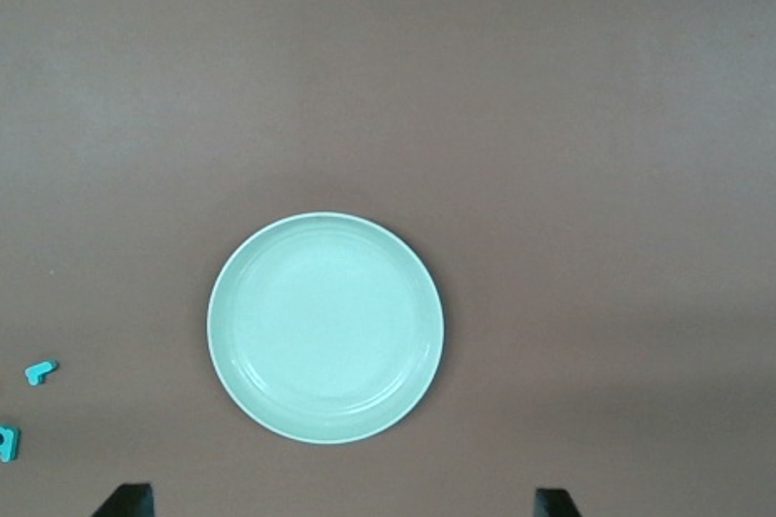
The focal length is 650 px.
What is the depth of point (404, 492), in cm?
58.3
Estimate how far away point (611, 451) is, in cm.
57.2
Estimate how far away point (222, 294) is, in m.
0.543
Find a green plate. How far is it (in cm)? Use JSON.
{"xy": [324, 314], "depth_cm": 55.8}
